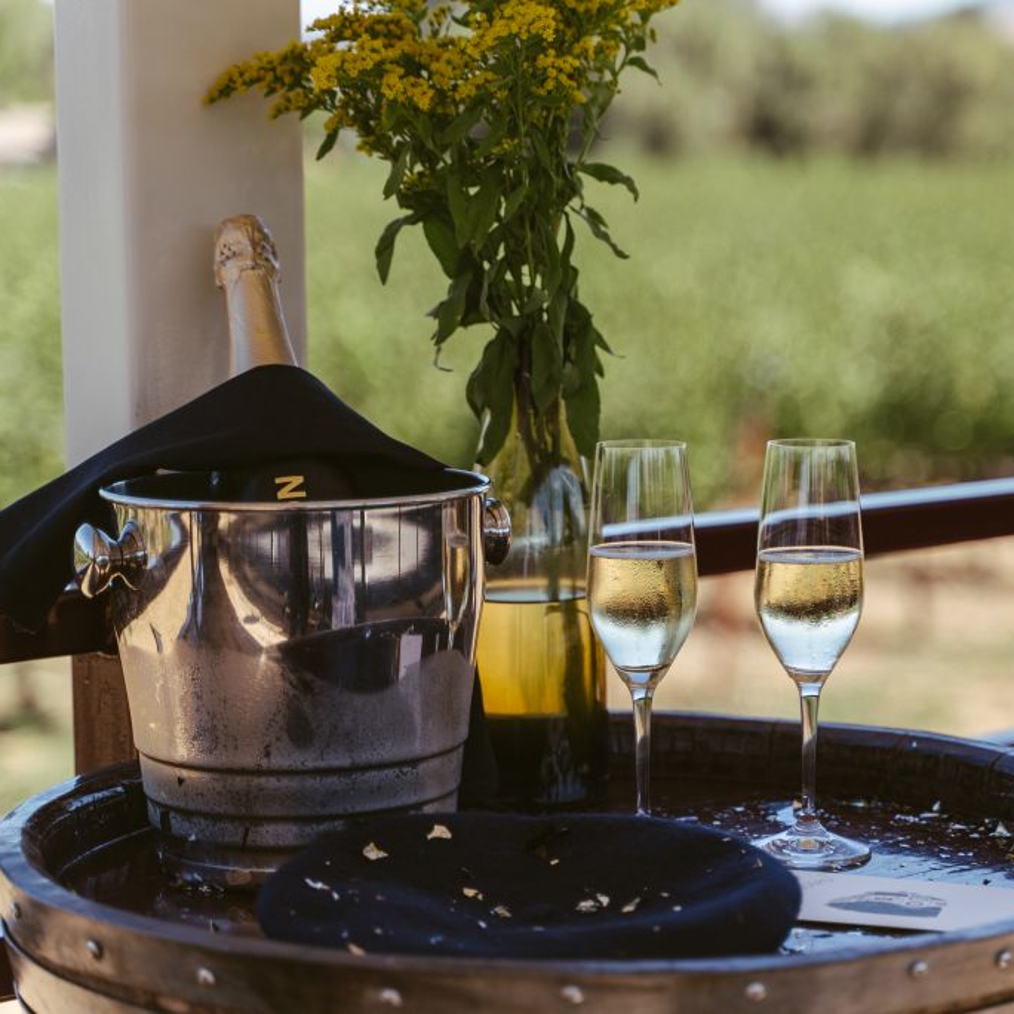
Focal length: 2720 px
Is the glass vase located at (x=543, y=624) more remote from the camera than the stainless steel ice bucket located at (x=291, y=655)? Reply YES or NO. YES
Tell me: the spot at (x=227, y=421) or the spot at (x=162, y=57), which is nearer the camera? spot at (x=227, y=421)
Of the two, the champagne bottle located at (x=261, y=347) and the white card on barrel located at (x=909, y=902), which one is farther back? champagne bottle
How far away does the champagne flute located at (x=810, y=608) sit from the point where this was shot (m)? 1.37
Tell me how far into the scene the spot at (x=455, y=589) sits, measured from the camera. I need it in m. 1.32
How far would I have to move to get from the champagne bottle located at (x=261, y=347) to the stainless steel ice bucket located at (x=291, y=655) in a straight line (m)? 0.27
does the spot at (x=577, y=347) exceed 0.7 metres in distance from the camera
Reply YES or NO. YES
